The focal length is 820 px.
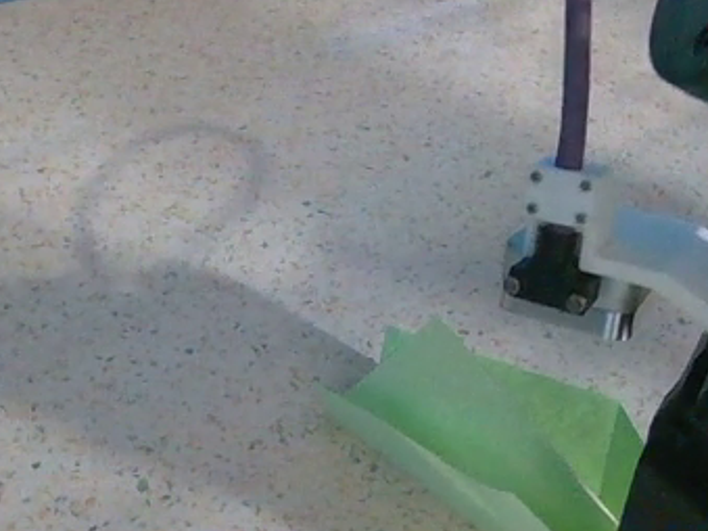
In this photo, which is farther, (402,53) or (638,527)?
(402,53)

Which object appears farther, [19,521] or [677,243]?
[19,521]

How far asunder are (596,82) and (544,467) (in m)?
0.326

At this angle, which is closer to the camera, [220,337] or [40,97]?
[220,337]

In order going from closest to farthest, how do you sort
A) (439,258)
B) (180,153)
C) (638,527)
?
(638,527)
(439,258)
(180,153)

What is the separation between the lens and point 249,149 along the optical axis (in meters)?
0.441

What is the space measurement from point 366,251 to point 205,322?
0.089 m

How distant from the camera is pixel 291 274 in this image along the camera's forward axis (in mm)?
379

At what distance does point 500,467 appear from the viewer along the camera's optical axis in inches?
12.33

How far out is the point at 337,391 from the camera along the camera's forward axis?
1.090ft

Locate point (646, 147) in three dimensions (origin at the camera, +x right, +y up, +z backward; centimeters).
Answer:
(18.0, 7.3, -50.0)

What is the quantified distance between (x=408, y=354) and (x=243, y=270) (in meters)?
0.089

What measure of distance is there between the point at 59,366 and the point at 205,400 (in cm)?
6.0

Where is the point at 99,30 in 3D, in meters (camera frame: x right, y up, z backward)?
(-0.161, 0.148, -0.502)

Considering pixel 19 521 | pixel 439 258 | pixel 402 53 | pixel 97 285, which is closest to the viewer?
pixel 19 521

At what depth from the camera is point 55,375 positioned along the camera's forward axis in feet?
1.054

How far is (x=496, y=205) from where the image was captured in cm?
43.7

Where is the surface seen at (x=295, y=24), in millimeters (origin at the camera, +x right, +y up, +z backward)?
(-40, 164, -544)

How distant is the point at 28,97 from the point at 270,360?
0.732 ft

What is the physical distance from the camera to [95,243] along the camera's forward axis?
14.74 inches

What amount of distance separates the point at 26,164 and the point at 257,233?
12.5 cm

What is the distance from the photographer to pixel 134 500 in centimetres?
29.1

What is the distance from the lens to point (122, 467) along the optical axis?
29.9 centimetres
